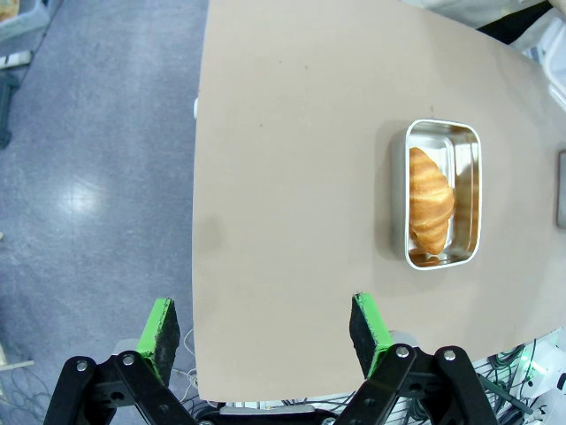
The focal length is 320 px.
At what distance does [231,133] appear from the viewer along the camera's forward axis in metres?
0.369

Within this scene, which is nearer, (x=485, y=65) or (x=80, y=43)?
(x=485, y=65)

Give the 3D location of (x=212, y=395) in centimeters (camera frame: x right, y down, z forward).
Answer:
(-9.1, 25.2, 40.7)

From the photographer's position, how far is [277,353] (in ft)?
1.358

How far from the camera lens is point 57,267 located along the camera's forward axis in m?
1.203

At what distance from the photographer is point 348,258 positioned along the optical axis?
412 mm

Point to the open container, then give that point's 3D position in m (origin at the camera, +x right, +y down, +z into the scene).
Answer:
[441,195], at (0.209, -0.030, 0.369)

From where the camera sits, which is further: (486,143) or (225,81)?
(486,143)

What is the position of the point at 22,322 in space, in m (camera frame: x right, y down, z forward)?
(-1.286, 0.523, 1.203)

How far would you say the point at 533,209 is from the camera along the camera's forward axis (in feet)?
1.527

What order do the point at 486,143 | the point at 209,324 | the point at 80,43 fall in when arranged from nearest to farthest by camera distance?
the point at 209,324, the point at 486,143, the point at 80,43

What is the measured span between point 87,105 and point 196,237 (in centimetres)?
115.9

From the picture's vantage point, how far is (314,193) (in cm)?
39.4

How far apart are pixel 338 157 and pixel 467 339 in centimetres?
39.8

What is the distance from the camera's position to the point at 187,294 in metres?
1.301

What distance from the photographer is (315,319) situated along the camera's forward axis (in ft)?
1.365

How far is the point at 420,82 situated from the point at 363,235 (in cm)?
23.4

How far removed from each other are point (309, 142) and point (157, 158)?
0.995m
